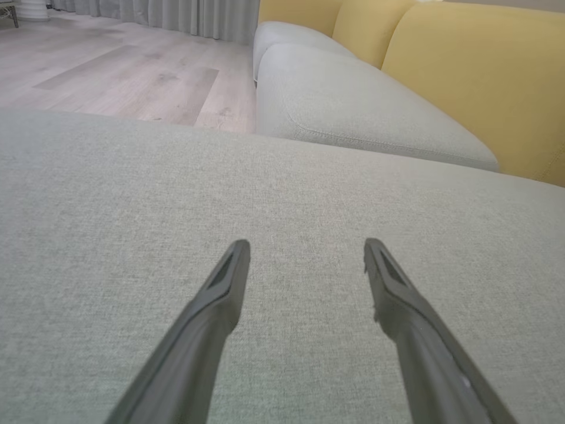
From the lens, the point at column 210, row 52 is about 260.2 centimeters away.
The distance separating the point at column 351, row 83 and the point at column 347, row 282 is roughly 75.9 centimeters.
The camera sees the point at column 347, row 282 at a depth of 19.0 centimeters.
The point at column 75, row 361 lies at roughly 13.3 centimeters from the camera.
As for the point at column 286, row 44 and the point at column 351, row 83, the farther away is the point at column 286, row 44.
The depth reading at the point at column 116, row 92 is 143.1 centimeters.
